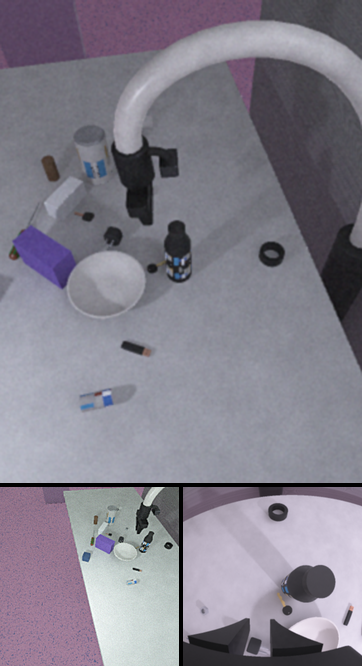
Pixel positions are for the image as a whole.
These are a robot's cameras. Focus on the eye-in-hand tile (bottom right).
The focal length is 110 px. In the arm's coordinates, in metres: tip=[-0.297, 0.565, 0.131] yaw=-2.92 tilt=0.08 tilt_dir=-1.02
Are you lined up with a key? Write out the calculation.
Key: at (285, 607)
Where the gripper would land: (264, 610)
Gap right in the image ≈ 0.045 m
Gap up in the image ≈ 0.006 m
Image right, in the arm's axes = (cos(yaw), sin(yaw)) = (cos(-2.92), sin(-2.92)) = (-0.976, -0.220)
Image up, in the arm's axes = (-sin(yaw), cos(yaw)) = (0.220, -0.976)
Move = gap right × image right + gap up × image up = 0.045 × (-0.976, -0.220) + 0.006 × (0.220, -0.976) = (-0.043, -0.016) m
Target = tip + move = (-0.297, 0.565) + (-0.043, -0.016) = (-0.340, 0.549) m
Length of the move = √((-0.043)² + (-0.016)²) = 0.046 m
Lined up (within 0.02 m)? 0.046 ≥ 0.02, so no
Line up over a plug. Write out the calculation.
Plug: at (348, 615)
Where the gripper would land: (264, 610)
Gap right in the image ≈ 0.210 m
Gap up in the image ≈ -0.023 m
Image right, in the arm's axes = (cos(yaw), sin(yaw)) = (cos(-2.92), sin(-2.92)) = (-0.976, -0.220)
Image up, in the arm's axes = (-sin(yaw), cos(yaw)) = (0.220, -0.976)
Move = gap right × image right + gap up × image up = 0.210 × (-0.976, -0.220) + (-0.023) × (0.220, -0.976) = (-0.210, -0.024) m
Target = tip + move = (-0.297, 0.565) + (-0.210, -0.024) = (-0.507, 0.541) m
Length of the move = √((-0.210)² + (-0.024)²) = 0.211 m
Lined up before moving (within 0.02 m)? 0.211 ≥ 0.02, so no
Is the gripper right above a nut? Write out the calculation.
Nut: at (202, 611)
Where the gripper would land: (264, 610)
Gap right in the image ≈ -0.151 m
Gap up in the image ≈ -0.014 m
Image right, in the arm's axes = (cos(yaw), sin(yaw)) = (cos(-2.92), sin(-2.92)) = (-0.976, -0.220)
Image up, in the arm's axes = (-sin(yaw), cos(yaw)) = (0.220, -0.976)
Move = gap right × image right + gap up × image up = -0.151 × (-0.976, -0.220) + (-0.014) × (0.220, -0.976) = (0.144, 0.047) m
Target = tip + move = (-0.297, 0.565) + (0.144, 0.047) = (-0.153, 0.612) m
Length of the move = √(0.144² + 0.047²) = 0.151 m
Lined up (within 0.02 m)? 0.151 ≥ 0.02, so no
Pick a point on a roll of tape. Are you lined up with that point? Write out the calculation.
Roll of tape: at (278, 507)
Where the gripper would land: (264, 610)
Gap right in the image ≈ 0.032 m
Gap up in the image ≈ 0.250 m
Image right, in the arm's axes = (cos(yaw), sin(yaw)) = (cos(-2.92), sin(-2.92)) = (-0.976, -0.220)
Image up, in the arm's axes = (-sin(yaw), cos(yaw)) = (0.220, -0.976)
Move = gap right × image right + gap up × image up = 0.032 × (-0.976, -0.220) + 0.250 × (0.220, -0.976) = (0.024, -0.251) m
Target = tip + move = (-0.297, 0.565) + (0.024, -0.251) = (-0.273, 0.314) m
Length of the move = √(0.024² + (-0.251)²) = 0.252 m
Lined up (within 0.02 m)? 0.252 ≥ 0.02, so no
